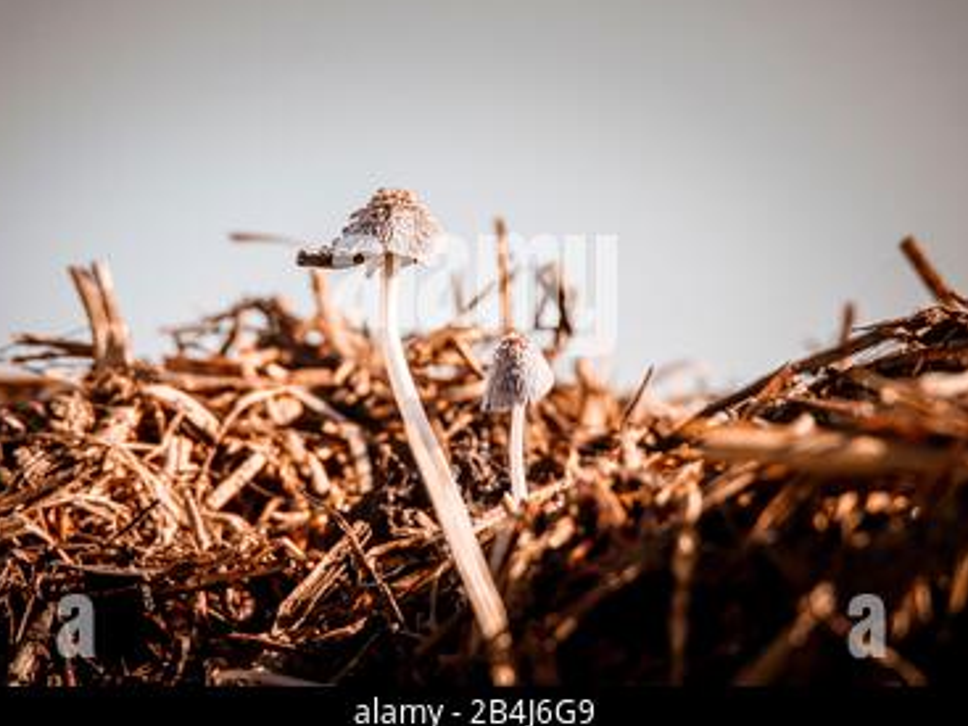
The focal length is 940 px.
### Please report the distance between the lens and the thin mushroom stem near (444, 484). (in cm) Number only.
12.6

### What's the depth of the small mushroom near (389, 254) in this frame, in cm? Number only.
14.9

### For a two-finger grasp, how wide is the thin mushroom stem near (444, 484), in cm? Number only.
0.3

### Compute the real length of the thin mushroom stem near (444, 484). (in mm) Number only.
56

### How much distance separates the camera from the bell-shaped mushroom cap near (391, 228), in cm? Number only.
14.3

